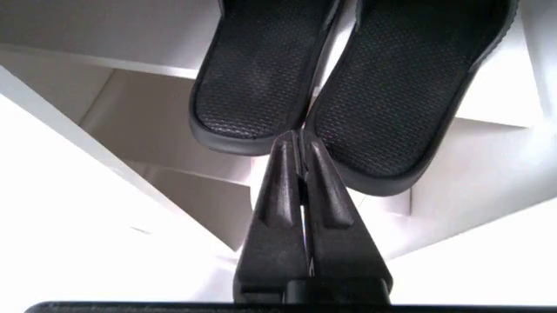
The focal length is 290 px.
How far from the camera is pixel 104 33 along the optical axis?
0.825ft

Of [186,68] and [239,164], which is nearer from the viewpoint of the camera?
[186,68]

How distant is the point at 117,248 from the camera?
2.627ft

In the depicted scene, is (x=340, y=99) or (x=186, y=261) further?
(x=186, y=261)

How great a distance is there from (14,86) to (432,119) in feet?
0.77

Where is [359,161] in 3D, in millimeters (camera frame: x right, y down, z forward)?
(49, 5, 173)

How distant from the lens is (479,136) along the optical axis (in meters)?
0.23

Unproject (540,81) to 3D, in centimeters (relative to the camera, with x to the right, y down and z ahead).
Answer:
(15.6, -4.3, 17.2)

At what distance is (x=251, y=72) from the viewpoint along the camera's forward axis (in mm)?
206

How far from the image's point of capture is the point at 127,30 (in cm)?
24.6

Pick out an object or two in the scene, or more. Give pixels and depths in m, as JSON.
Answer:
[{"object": "black slippers", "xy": [260, 78], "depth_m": 0.204}]

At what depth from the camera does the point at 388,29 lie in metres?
0.21

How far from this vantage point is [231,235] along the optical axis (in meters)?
0.62

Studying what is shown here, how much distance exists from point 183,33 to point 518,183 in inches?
10.21

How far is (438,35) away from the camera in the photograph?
0.655 feet

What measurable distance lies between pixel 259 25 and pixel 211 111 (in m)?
0.08

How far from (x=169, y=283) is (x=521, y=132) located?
802 millimetres
